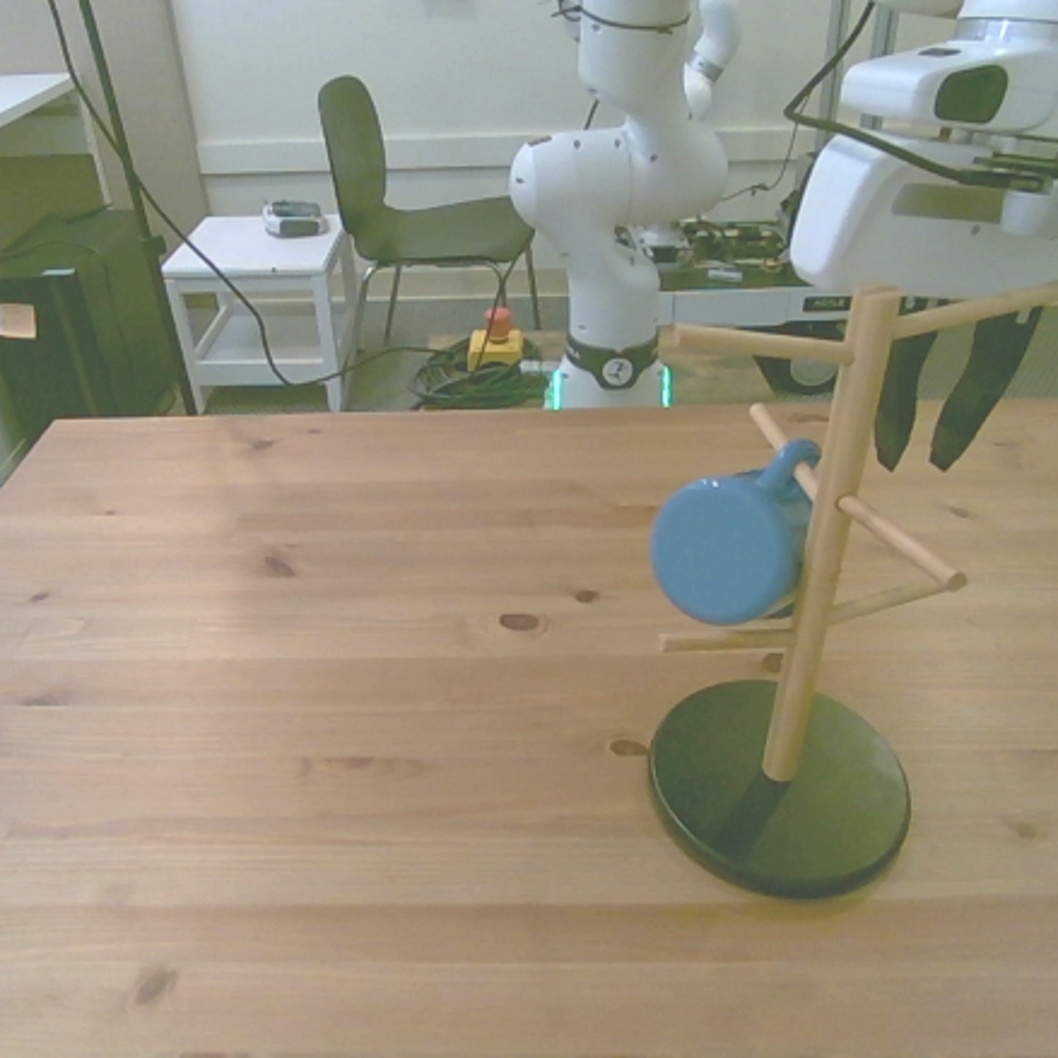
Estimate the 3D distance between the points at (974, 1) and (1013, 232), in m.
0.108
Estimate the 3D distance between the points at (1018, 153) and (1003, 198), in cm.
2.4
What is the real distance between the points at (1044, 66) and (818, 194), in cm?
10.2
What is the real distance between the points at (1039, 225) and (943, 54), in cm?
9.9
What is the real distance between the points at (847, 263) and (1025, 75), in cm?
10.3
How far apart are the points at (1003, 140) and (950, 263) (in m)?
0.058
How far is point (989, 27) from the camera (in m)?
0.425
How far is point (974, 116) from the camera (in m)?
0.416
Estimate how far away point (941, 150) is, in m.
0.427
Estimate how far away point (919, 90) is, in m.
0.409
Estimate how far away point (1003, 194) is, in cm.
45.5
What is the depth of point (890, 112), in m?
0.427
